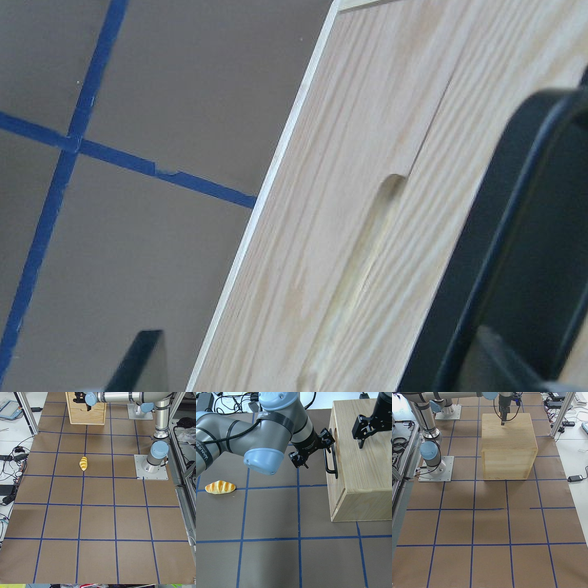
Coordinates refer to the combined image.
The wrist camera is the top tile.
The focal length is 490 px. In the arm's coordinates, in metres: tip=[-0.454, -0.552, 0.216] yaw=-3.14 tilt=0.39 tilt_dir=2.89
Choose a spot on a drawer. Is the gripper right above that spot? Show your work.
Drawer: at (532, 56)
Going straight down, the gripper lands at: (188, 194)
Error right in the image: about 0.092 m
Error up in the image: about 0.088 m
Image right, in the arm's axes = (cos(yaw), sin(yaw)) = (cos(-3.14), sin(-3.14)) = (-1.000, -0.002)
Image up, in the arm's axes = (-sin(yaw), cos(yaw)) = (0.002, -1.000)
Move = error right * image right + error up * image up = 0.092 * (-1.000, -0.002) + 0.088 * (0.002, -1.000) = (-0.092, -0.088) m
Target = tip + move = (-0.454, -0.552) + (-0.092, -0.088) = (-0.546, -0.640) m
Length of the move = sqrt((-0.092)^2 + (-0.088)^2) = 0.127 m
Lined up (within 0.02 m)? 0.127 >= 0.02, so no
